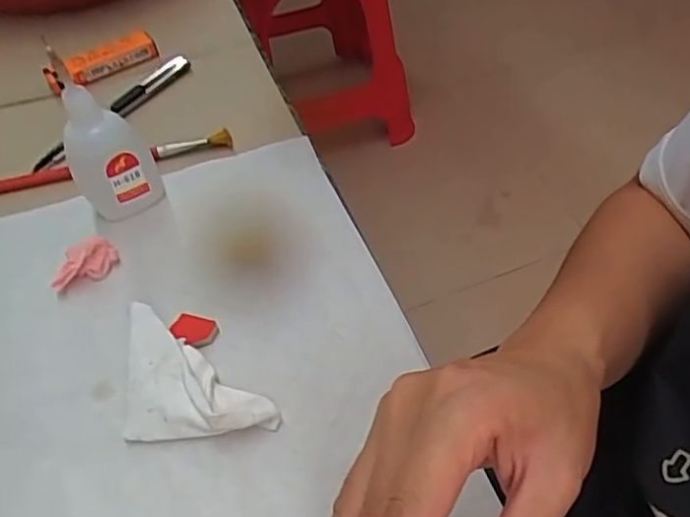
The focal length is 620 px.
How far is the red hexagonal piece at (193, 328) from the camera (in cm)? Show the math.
Opposite edges: (172, 322), (216, 338)
True size ≈ 2.4 cm
Apparent size = √((216 - 172)² + (338 - 322)²) = 47 px
Distance = focal length · true size / apparent size = 620 · 2.4 / 47 = 31.7 cm
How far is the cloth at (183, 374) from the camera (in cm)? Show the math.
Opposite edges: (125, 414), (281, 414)
True size ≈ 7.5 cm
Apparent size = 281 - 125 = 156 px
Distance = focal length · true size / apparent size = 620 · 7.5 / 156 = 29.8 cm
